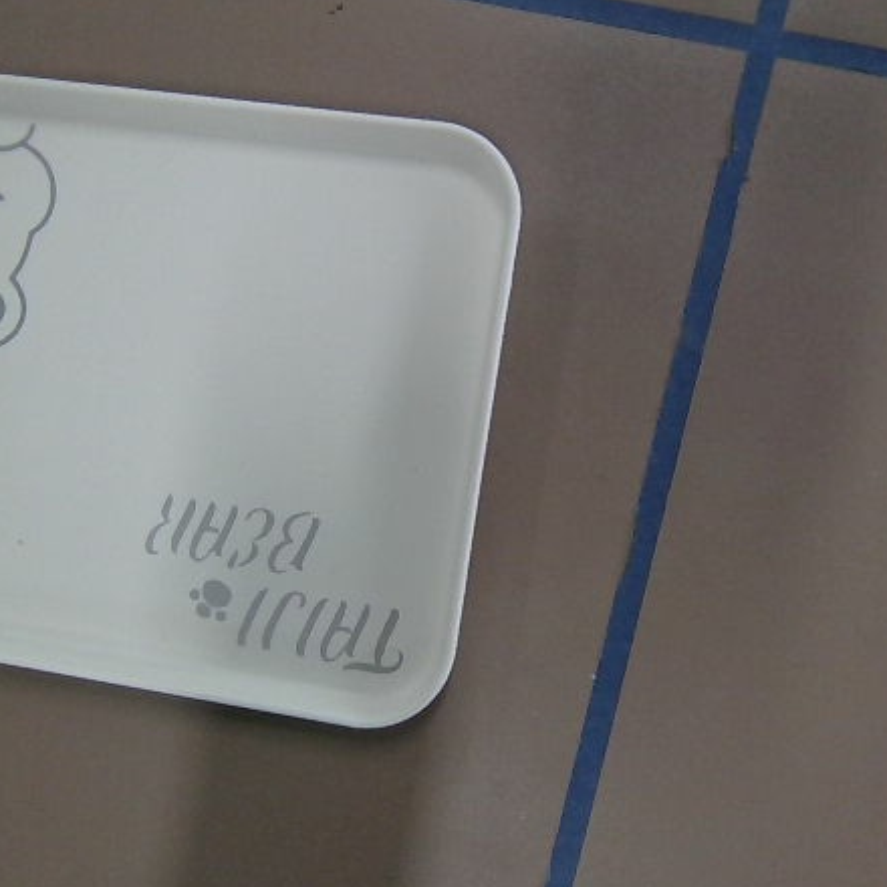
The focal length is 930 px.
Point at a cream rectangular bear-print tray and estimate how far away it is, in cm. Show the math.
Position in the image: (142, 357)
Edges: (95, 679), (158, 94)
Size in pixels = √((158 − 95)² + (679 − 94)²) = 588 px
Actual size ≈ 22.6 cm
Depth = focal length × actual size ÷ size in pixels = 930 × 22.6 ÷ 588 = 35.7 cm
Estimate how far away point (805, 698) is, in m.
0.34
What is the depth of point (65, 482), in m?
0.36
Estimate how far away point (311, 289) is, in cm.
35.5
